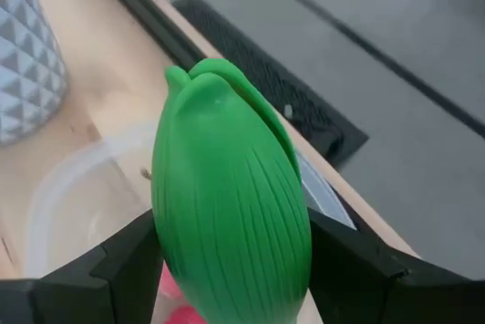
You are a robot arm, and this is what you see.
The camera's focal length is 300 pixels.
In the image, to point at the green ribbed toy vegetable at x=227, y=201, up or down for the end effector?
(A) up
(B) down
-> (A) up
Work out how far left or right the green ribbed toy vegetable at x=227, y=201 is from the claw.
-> 0.004 m to the left.
